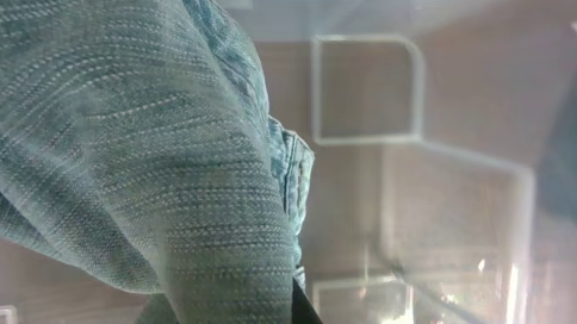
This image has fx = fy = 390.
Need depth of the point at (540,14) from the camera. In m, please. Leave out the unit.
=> 0.295
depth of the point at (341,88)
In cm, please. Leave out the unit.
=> 27.1
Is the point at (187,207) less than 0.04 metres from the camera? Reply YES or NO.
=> NO.
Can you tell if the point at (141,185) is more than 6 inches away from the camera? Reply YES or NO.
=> NO.
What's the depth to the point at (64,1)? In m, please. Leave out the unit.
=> 0.092
